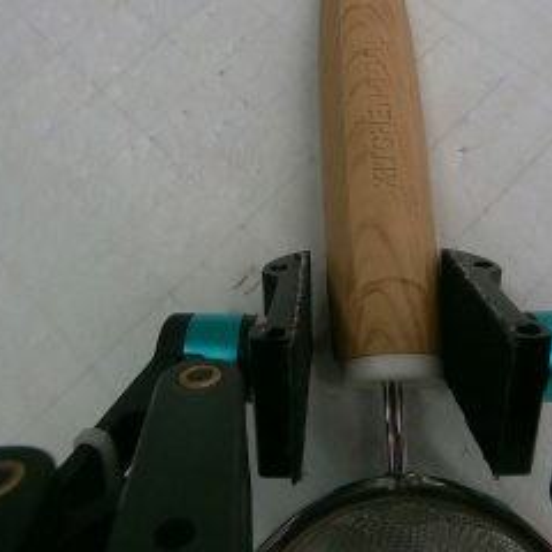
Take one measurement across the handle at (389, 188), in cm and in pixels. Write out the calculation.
Real size ~ 2.2 cm
Edges: (324, 192), (430, 187)
Size in the image = sqrt((430 - 324)**2 + (192 - 187)**2) = 106 px
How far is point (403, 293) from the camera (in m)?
0.092
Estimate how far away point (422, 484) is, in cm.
8.0
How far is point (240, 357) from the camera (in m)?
0.068
